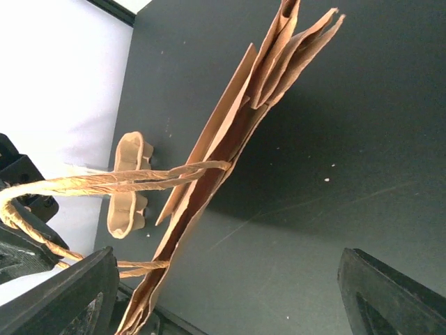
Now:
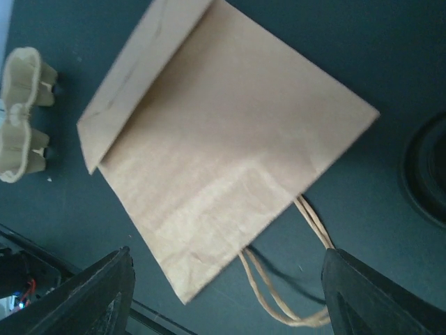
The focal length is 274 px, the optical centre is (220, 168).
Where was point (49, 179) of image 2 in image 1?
[148, 235]
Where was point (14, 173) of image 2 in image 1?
[123, 230]
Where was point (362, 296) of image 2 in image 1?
on the gripper
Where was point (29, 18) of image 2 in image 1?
[131, 109]
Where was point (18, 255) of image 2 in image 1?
[123, 301]
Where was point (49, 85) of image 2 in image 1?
[147, 158]
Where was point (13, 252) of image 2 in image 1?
[119, 299]
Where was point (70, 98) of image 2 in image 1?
[163, 166]
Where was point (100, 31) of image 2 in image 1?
[185, 112]
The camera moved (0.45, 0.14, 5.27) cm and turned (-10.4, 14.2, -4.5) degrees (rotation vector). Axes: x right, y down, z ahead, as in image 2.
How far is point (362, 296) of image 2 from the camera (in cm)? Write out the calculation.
Same point in image 1: it moves with the camera, so can't triangulate
Depth ~ 6.8 cm
